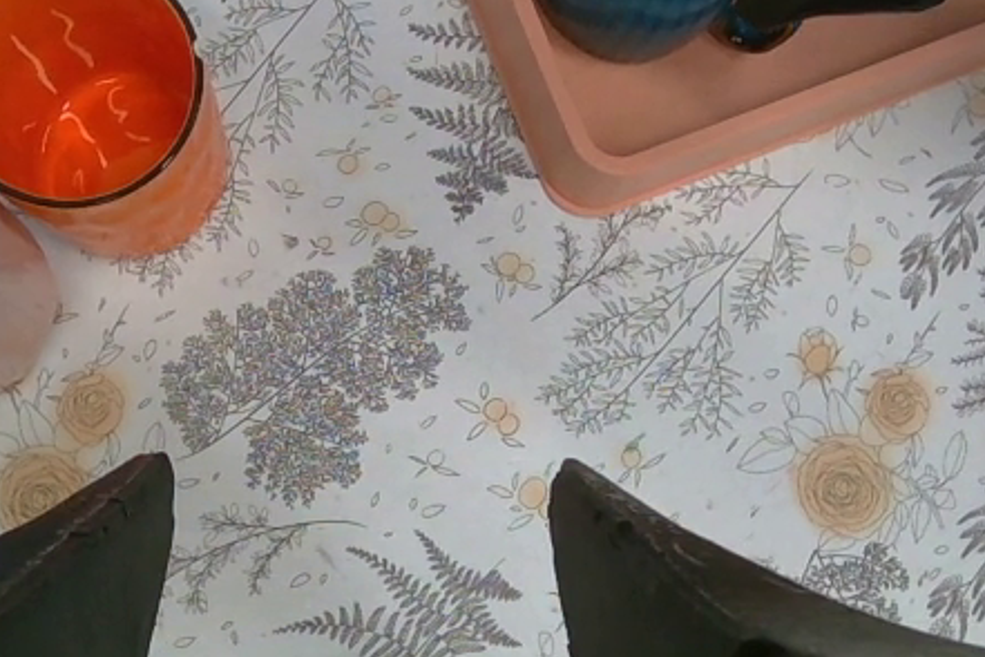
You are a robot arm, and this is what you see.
Panning which way, left or right, would carry the orange mug located at (79, 106) out of view before it ever reaches the centre?

right

Left or right: which direction should I push the orange mug located at (79, 106) to widen its gap from the photo's centre line?

left

